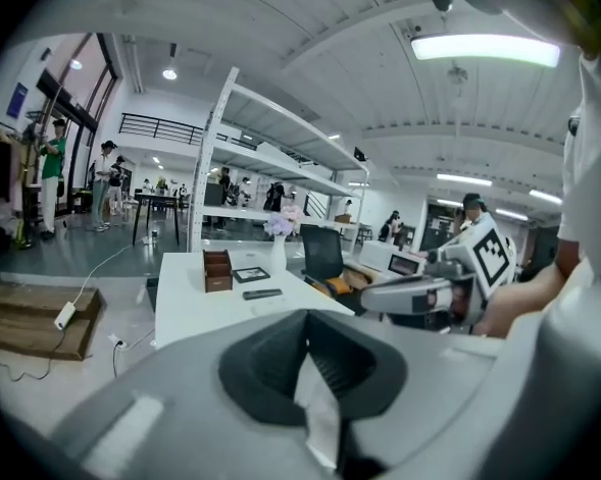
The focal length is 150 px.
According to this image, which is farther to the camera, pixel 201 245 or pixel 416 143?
pixel 416 143

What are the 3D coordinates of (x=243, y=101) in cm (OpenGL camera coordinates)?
(-43.2, 103.4, -86.7)

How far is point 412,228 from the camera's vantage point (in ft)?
14.20

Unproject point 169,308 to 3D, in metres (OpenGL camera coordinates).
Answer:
(-0.402, -0.215, -0.373)

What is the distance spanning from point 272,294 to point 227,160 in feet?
4.18

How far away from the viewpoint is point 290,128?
1260mm

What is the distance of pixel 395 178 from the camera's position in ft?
13.84

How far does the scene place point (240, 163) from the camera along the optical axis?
4.275 ft

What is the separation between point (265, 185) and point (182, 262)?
4.67m

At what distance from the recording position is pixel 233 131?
466.2cm

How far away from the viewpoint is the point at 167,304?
1.261 ft

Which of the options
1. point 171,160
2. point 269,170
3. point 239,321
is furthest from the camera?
point 171,160

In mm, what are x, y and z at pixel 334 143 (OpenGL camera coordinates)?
(349, 1006, -1410)

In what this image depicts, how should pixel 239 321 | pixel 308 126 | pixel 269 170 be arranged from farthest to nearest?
pixel 269 170 → pixel 308 126 → pixel 239 321

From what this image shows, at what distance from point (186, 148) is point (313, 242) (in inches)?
232.24

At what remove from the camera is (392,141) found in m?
2.58

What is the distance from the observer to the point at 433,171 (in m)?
3.11

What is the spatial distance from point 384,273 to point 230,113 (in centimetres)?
207.8

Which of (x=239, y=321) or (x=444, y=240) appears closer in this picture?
(x=239, y=321)

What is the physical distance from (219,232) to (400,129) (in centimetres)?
414.9

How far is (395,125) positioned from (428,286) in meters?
3.21

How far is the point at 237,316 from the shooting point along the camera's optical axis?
0.43 m
